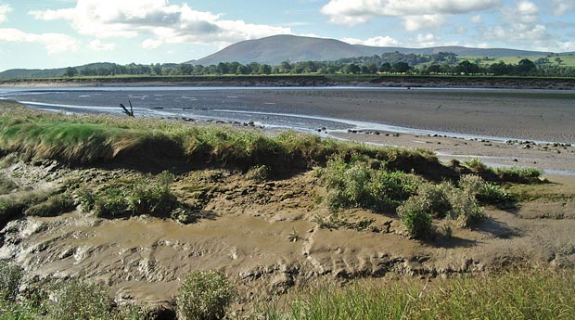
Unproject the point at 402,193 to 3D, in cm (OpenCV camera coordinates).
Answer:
(269, 79, 1150)

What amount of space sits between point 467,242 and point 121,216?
26.1 feet

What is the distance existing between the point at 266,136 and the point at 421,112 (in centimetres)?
2632

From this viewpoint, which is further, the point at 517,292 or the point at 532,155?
the point at 532,155

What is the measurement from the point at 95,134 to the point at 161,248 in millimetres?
6561

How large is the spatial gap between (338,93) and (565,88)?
37.4 m

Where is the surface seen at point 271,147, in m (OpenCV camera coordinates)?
(-0.47, -0.37, 14.05)

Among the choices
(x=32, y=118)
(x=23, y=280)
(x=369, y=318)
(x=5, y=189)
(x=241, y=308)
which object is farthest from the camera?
(x=32, y=118)

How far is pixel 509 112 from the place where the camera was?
37.7 meters

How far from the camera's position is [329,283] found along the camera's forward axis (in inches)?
338

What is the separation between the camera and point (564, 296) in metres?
5.86

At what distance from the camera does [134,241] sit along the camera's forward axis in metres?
10.8

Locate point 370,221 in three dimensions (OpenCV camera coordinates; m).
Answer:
(1.80, 1.33, 10.62)

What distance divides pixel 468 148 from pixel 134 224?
15.4 meters

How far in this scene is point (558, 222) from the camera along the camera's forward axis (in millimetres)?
10508

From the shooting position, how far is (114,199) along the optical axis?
12297mm

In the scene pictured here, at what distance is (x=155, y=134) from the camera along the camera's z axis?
15.1m

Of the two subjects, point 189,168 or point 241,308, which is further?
point 189,168

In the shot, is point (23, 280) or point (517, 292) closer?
point (517, 292)

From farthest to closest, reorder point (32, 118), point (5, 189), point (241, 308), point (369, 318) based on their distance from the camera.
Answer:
1. point (32, 118)
2. point (5, 189)
3. point (241, 308)
4. point (369, 318)

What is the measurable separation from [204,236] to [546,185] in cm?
889

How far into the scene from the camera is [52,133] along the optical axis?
52.7 feet

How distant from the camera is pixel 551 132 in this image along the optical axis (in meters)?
27.4
